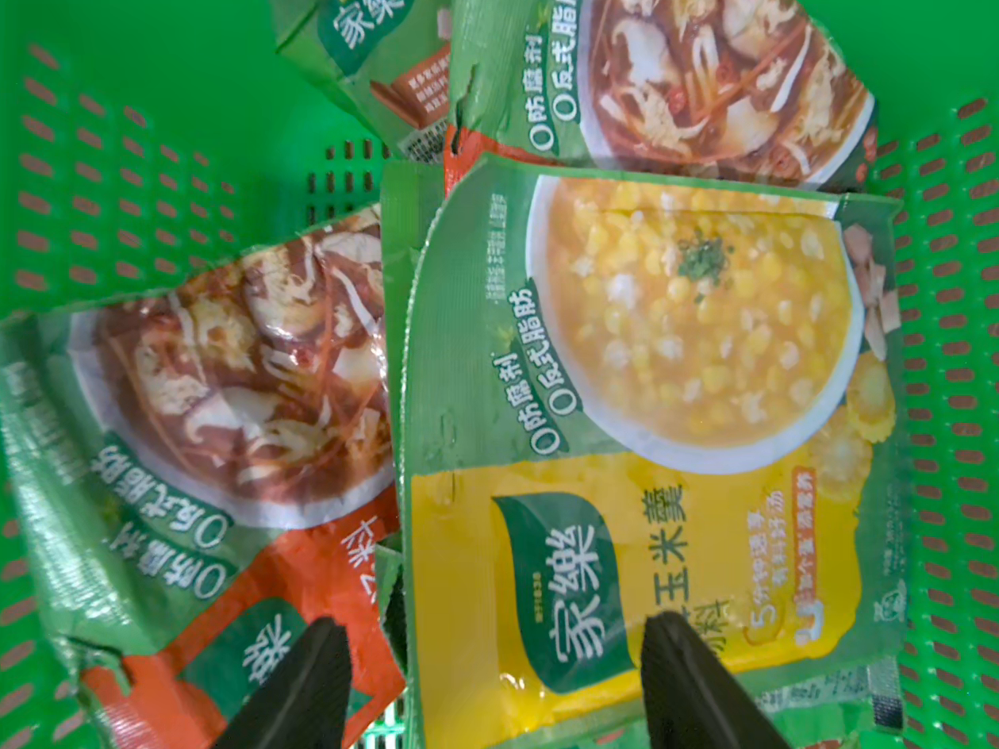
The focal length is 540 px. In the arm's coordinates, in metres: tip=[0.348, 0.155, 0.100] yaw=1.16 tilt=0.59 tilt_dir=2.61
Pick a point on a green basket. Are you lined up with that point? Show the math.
Green basket: pixel (84, 132)
Spot straight below the gripper: (499, 611)
Gap right in the picture ≈ -0.090 m
Gap up in the picture ≈ 0.095 m
Picture right, in the arm's axes = (cos(yaw), sin(yaw)) = (cos(1.16), sin(1.16)) = (0.399, 0.917)
Picture up, in the arm's axes = (-sin(yaw), cos(yaw)) = (-0.917, 0.399)
Move = gap right · picture right + gap up · picture up = -0.090 · (0.399, 0.917) + 0.095 · (-0.917, 0.399) = (-0.123, -0.045) m
Goal = tip + move = (0.348, 0.155) + (-0.123, -0.045) = (0.225, 0.110) m
Distance to move = √((-0.123)² + (-0.045)²) = 0.131 m
Lined up (within 0.02 m)? 0.131 ≥ 0.02, so no
